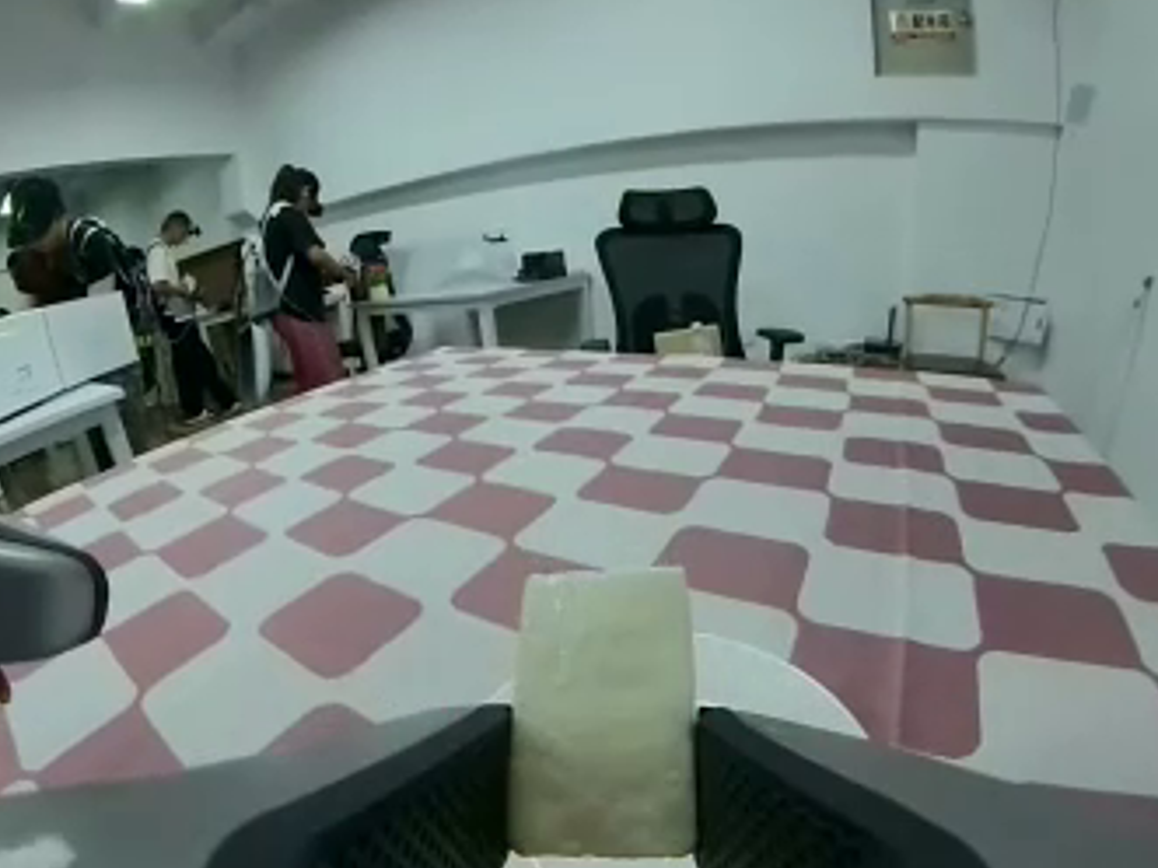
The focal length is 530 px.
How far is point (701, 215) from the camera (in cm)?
176.6
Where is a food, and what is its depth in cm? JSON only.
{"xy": [599, 677], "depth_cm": 9.6}
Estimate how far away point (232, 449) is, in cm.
54.3
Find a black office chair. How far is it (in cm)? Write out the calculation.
Position in the image: (666, 267)
Edges: (607, 275), (740, 271)
Apparent size = sqrt((740 - 607)^2 + (275 - 271)^2) = 133 px
Real size ≈ 47.3 cm
Distance = focal length * real size / apparent size = 530 * 47.3 / 133 = 188.5 cm
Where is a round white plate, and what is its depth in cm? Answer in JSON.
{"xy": [795, 698], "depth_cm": 19.1}
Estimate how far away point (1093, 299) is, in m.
1.578
